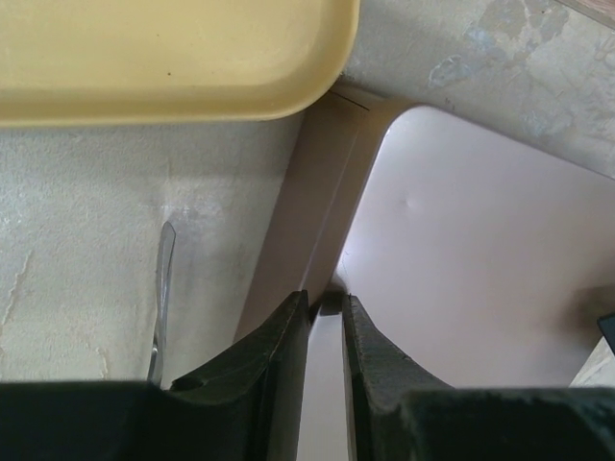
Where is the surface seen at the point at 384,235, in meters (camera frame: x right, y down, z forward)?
(0.029, 0.002, 0.152)

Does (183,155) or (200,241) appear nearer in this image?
(183,155)

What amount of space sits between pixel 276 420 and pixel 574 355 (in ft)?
0.76

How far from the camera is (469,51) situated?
201 millimetres

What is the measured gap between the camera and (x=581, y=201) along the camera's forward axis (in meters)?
0.18

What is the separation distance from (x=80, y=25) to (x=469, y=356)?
206mm

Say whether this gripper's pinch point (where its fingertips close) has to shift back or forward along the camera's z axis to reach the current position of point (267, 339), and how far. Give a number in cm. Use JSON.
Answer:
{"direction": "back", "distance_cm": 5.0}

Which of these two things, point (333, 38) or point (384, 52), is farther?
point (384, 52)

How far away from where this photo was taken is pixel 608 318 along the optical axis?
198mm

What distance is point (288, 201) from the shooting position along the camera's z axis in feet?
0.62

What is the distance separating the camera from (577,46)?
8.84 inches

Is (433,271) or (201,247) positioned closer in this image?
(433,271)

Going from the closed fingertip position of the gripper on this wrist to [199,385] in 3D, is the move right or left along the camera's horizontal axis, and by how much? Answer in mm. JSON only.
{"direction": "left", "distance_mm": 25}

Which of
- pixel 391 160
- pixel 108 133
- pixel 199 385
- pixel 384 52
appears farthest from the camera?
pixel 384 52

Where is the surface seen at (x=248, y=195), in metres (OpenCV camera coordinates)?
(-0.027, -0.016, 0.195)

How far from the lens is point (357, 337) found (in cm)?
9.8

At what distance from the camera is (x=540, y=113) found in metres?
0.24

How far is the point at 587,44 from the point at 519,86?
5.3 centimetres

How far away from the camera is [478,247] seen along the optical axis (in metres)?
0.17

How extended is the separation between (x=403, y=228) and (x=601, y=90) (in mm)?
200

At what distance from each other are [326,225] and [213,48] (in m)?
0.07

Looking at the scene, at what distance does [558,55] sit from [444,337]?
0.570ft

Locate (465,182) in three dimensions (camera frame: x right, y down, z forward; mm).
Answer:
(62, -19, 157)

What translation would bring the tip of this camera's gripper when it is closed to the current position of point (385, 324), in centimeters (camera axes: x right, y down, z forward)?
(2.6, 1.3, 2.0)

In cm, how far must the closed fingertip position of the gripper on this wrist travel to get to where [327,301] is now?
0.7

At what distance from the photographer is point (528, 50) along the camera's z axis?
0.702 ft

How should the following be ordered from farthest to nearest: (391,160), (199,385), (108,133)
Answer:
1. (108,133)
2. (391,160)
3. (199,385)
